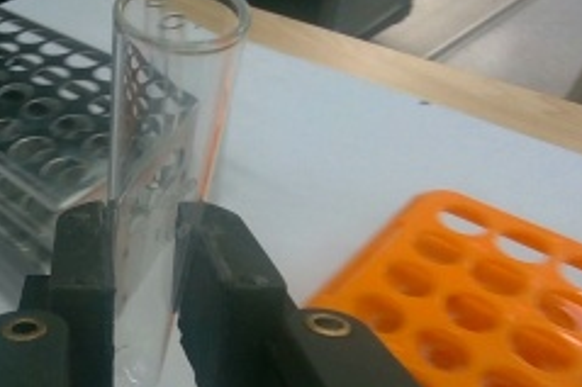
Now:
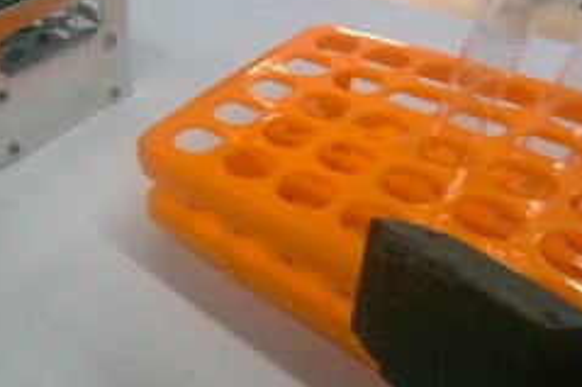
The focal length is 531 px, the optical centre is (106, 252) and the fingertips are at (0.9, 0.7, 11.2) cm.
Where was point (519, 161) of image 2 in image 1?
out of view
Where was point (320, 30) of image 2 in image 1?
[442, 196]
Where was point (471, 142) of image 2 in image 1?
out of view
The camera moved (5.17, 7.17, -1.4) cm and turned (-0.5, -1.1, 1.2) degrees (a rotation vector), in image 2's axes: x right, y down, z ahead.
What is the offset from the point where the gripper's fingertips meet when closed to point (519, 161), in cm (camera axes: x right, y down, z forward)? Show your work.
In image 1: out of view, so can't triangulate
Depth by eye ≈ 16.4 cm
Right of the camera = (x − centre x) × depth ÷ focal length = (519 − 106) × 16.4 ÷ 531 = 12.8 cm
Down from the camera = (y − centre y) × depth ÷ focal length = (161 − 252) × 16.4 ÷ 531 = -2.8 cm
Offset = (right, down, depth) − fingertips = (12.8, -2.8, 16.4) − (0.9, 0.7, 11.2) = (11.9, -3.5, 5.2) cm
Between the fingers? no
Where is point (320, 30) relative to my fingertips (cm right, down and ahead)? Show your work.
In image 1: (442, 196)
Lens distortion: small
Without the rotation = (442, 196) rotated by (0.5, 1.1, -1.2) degrees = (455, 183)
Shift in y = 183 − 30 = 153 px
Pixels from centre = 183 − 252 = -69 px
Depth = (focal length × move down − pixels from centre × move ahead) ÷ shift = (531 × 7.17 − (-69) × (-1.4)) ÷ 153 = (3807.27 − 96.6) ÷ 153 = 3710.67 ÷ 153 = 24.3 cm
Right of the camera = (x − centre x) × depth ÷ focal length = (320 − 106) × 24.3 ÷ 531 = 9.8 cm
Down from the camera = (y − centre y) × depth ÷ focal length = (30 − 252) × 24.3 ÷ 531 = -10.2 cm
Offset = (right, down, depth) − fingertips = (9.8, -10.2, 24.3) − (0.9, 0.7, 11.2) = (8.9, -10.9, 13.1) cm
Between the fingers? no
